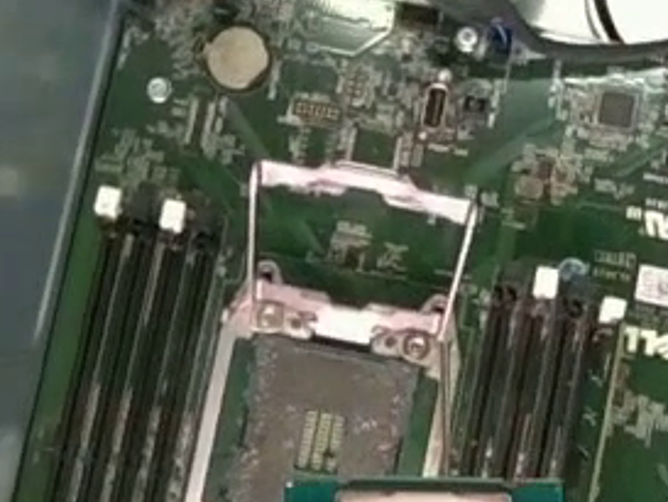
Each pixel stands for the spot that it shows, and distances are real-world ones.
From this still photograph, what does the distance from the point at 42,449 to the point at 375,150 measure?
0.462 ft

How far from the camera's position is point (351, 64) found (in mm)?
314

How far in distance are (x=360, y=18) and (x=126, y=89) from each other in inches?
3.14

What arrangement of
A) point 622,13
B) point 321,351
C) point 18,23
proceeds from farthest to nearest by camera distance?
1. point 622,13
2. point 321,351
3. point 18,23

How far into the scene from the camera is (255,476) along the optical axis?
0.996ft

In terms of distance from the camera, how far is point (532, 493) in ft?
0.516

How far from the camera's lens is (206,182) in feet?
1.029

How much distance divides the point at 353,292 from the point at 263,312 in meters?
0.029

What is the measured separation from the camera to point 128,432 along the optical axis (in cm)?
30.4

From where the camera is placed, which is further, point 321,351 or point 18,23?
point 321,351

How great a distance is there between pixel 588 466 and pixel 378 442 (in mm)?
66

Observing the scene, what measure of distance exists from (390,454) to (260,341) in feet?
0.174

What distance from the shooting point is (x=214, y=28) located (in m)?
0.317

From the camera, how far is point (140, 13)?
0.303m

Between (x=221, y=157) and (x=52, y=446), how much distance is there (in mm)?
105

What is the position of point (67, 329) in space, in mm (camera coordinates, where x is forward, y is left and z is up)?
(311, 84, -25)

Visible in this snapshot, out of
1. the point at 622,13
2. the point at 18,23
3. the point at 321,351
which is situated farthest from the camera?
the point at 622,13

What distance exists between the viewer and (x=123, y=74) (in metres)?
0.317

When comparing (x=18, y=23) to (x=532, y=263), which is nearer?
(x=18, y=23)

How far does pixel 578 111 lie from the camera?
1.016 ft

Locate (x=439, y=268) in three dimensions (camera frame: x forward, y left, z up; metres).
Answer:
(0.308, -0.033, -0.005)

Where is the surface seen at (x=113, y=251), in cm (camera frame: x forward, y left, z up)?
(30.7, 6.9, 0.0)

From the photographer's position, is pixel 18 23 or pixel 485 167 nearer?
pixel 18 23
